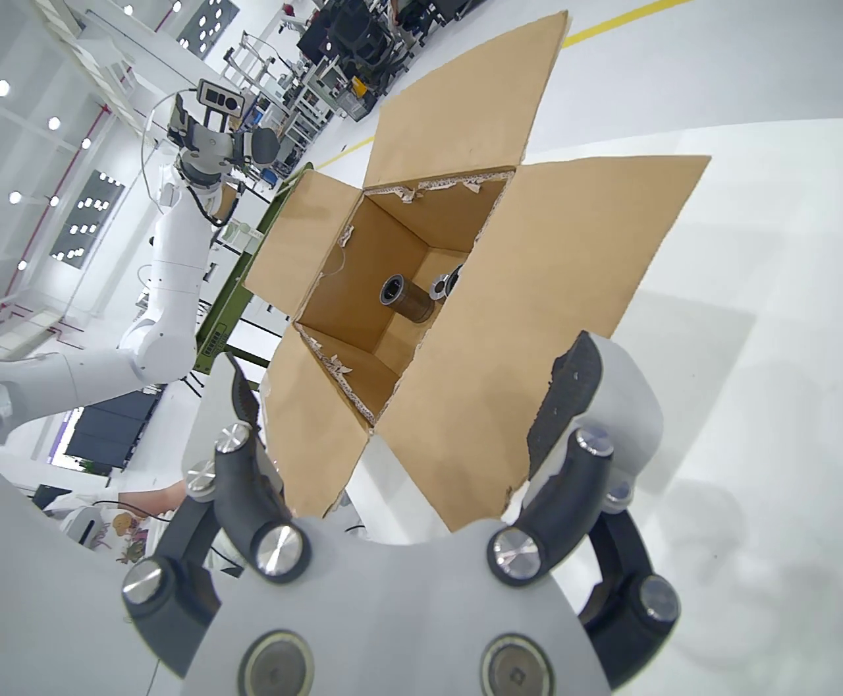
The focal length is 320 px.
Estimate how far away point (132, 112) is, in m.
5.079
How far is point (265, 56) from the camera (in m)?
4.939
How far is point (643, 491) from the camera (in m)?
0.230
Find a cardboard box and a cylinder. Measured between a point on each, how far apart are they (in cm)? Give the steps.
Cardboard box: at (557, 245), depth ≈ 17.5 cm
Cylinder: at (402, 296), depth ≈ 44.8 cm
Difference in the image plane ≈ 9.4 cm
Depth difference = 44.8 - 17.5 = 27.3 cm
Total distance = sqrt(difference in the image plane^2 + depth difference^2) = sqrt(9.4^2 + 27.3^2) = 28.9 cm
